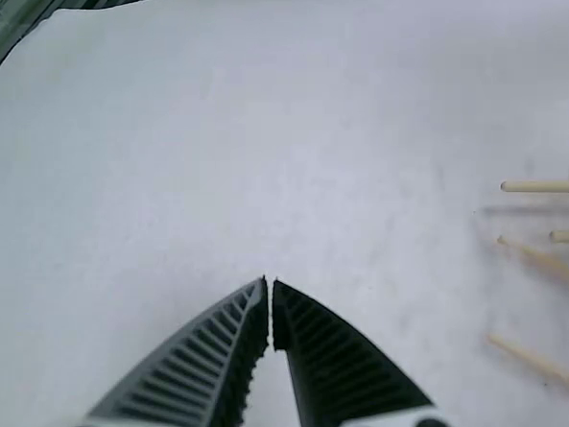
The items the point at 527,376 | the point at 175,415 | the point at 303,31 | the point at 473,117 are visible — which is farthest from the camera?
the point at 303,31

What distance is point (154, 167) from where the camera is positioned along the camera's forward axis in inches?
11.93

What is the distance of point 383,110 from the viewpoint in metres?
0.272

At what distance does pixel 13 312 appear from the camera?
0.877 ft

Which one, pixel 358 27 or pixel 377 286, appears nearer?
pixel 377 286

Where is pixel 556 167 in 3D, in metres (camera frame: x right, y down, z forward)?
(0.136, -0.023, 0.219)

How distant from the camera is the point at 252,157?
0.282 meters

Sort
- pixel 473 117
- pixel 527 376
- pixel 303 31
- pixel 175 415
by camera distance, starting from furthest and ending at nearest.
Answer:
pixel 303 31, pixel 473 117, pixel 527 376, pixel 175 415

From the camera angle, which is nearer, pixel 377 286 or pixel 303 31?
pixel 377 286

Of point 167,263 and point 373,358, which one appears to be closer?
point 373,358

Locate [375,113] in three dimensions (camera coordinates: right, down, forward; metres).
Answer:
(0.057, -0.063, 0.272)

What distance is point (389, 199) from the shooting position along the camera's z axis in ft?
0.775

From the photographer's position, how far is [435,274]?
208 millimetres

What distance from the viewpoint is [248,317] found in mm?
113

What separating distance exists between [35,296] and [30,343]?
31 millimetres

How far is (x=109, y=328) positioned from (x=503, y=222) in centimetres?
21.3

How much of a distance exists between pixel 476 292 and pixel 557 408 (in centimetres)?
5.3

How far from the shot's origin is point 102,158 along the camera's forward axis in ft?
1.064

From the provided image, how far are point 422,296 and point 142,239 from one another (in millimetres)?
167

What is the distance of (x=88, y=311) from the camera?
253 millimetres

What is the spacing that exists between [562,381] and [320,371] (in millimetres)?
132

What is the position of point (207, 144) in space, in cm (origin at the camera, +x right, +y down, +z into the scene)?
(-5.3, -4.8, 30.1)

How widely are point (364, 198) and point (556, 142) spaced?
10.1 centimetres
